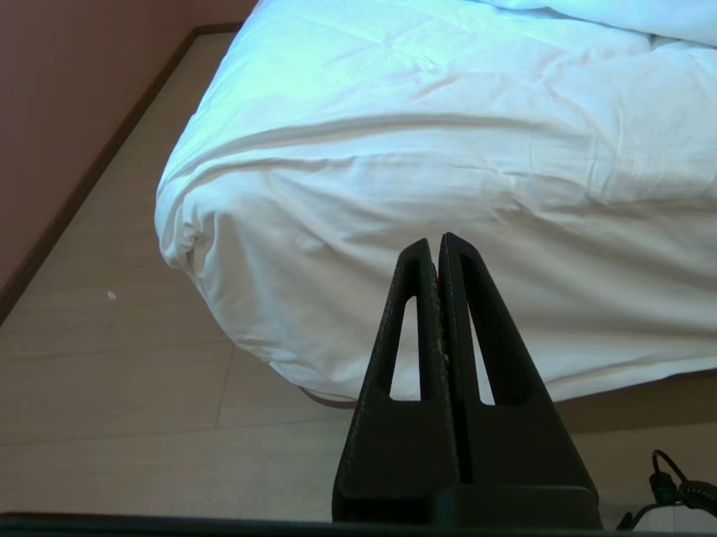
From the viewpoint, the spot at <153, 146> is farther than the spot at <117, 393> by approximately 0.7m.
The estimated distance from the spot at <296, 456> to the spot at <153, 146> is 1.3m.
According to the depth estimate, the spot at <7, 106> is 1.3m from the camera.
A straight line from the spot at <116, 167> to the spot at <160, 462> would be 1.1m long.
